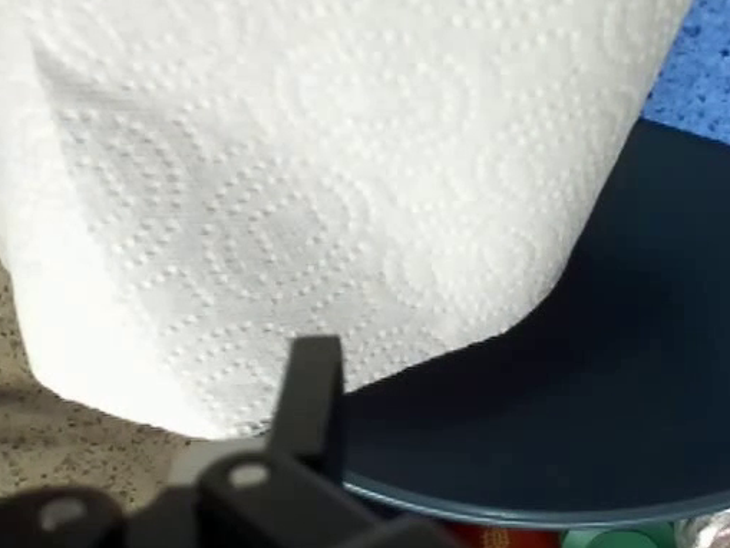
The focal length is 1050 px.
Q: Give the 3D distance separating the spot at x=257, y=158 and the paper towel roll near x=376, y=40. Answer in metres. Just the number.
A: 0.037
Q: Please determine whether the spot at x=155, y=3 is closer to the camera than the spot at x=458, y=356. Answer yes or no.
A: Yes.
Q: Which one is farther, camera-wise: the spot at x=667, y=336 or the spot at x=257, y=158?
A: spot at x=667, y=336
Q: Could you check which is nearer to the camera, the paper towel roll near x=376, y=40 or the spot at x=709, y=29?
A: paper towel roll near x=376, y=40
Q: Depth reading at the spot at x=56, y=119 (metres)? Just the number.
A: 0.225
